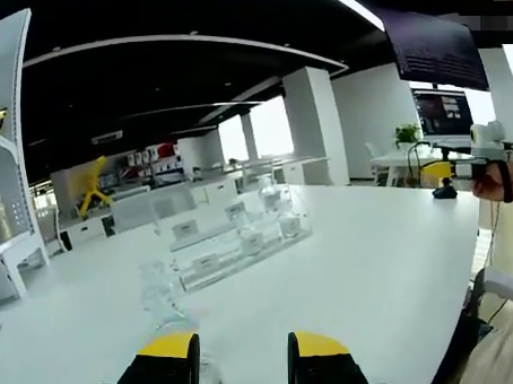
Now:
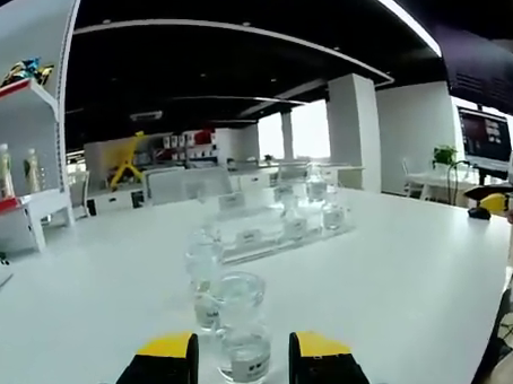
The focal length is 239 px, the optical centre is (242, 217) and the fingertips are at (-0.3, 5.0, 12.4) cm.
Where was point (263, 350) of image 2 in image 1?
[213, 379]
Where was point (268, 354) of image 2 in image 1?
[219, 381]
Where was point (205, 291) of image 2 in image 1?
[169, 321]
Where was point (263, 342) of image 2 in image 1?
[212, 372]
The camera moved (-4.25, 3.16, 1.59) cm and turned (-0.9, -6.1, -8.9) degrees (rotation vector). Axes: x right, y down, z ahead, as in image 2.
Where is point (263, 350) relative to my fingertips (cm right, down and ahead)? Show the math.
Same point in image 1: (213, 379)
Lens distortion: too large to triangulate
Estimated depth ≈ 15.7 cm
Right of the camera ≈ 1.6 cm
Down from the camera ≈ 9.9 cm
Offset = (right, down, depth) - fingertips = (1.6, 9.9, 15.7) - (-0.3, 5.0, 12.4) = (1.9, 4.9, 3.3) cm
Is that point where the fingertips would close? no
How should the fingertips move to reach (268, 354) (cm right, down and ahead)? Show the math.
Same point in image 1: (219, 381)
Lens distortion: too large to triangulate
Estimated depth ≈ 16.2 cm
Right of the camera ≈ 2.0 cm
Down from the camera ≈ 10.5 cm
Offset = (right, down, depth) - fingertips = (2.0, 10.5, 16.2) - (-0.3, 5.0, 12.4) = (2.3, 5.5, 3.8) cm
Is that point where the fingertips would close? no
